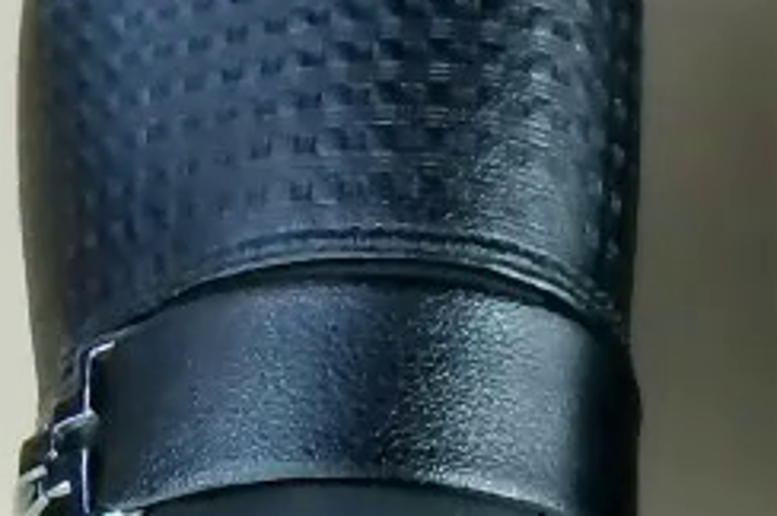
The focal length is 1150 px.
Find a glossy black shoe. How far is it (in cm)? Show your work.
Pixel: (329, 33)
Edges: (39, 374), (632, 374)
Apparent span = 632 − 39 = 593 px
Real span ≈ 7.4 cm
Depth = focal length × real span / apparent span = 1150 × 7.4 / 593 = 14.4 cm
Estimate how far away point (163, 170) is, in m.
0.135
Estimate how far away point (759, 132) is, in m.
0.188
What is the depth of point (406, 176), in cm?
13.1
